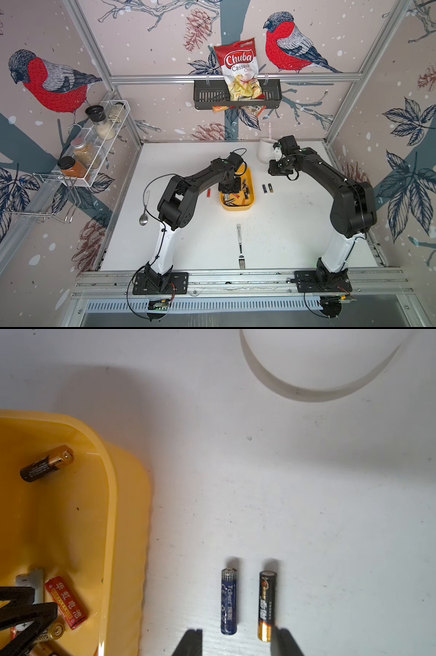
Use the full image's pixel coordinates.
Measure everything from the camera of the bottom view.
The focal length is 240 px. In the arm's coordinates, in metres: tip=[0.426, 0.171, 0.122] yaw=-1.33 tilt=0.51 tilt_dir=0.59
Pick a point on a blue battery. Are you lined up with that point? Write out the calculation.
Blue battery: at (229, 603)
Spot straight below the gripper: (257, 572)
Offset right in the picture ≈ -0.022 m
Offset up in the picture ≈ -0.022 m
Picture right, in the arm's axes = (cos(yaw), sin(yaw)) = (cos(-1.33), sin(-1.33)) = (0.238, -0.971)
Picture up, in the arm's axes = (-sin(yaw), cos(yaw)) = (0.971, 0.238)
Move = offset right · picture right + offset up · picture up = -0.022 · (0.238, -0.971) + (-0.022) · (0.971, 0.238) = (-0.027, 0.016) m
New position = tip + move = (0.426, 0.171) + (-0.027, 0.016) = (0.399, 0.187) m
Length of the move = √((-0.027)² + 0.016²) = 0.031 m
Lined up (within 0.02 m)? 0.031 ≥ 0.02, so no
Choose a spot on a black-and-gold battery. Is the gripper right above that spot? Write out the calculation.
Black-and-gold battery: at (266, 605)
Spot straight below the gripper: (257, 572)
Offset right in the picture ≈ 0.007 m
Offset up in the picture ≈ -0.022 m
Picture right, in the arm's axes = (cos(yaw), sin(yaw)) = (cos(-1.33), sin(-1.33)) = (0.238, -0.971)
Picture up, in the arm's axes = (-sin(yaw), cos(yaw)) = (0.971, 0.238)
Move = offset right · picture right + offset up · picture up = 0.007 · (0.238, -0.971) + (-0.022) · (0.971, 0.238) = (-0.020, -0.012) m
New position = tip + move = (0.426, 0.171) + (-0.020, -0.012) = (0.406, 0.159) m
Length of the move = √((-0.020)² + (-0.012)²) = 0.023 m
Lined up (within 0.02 m)? 0.023 ≥ 0.02, so no
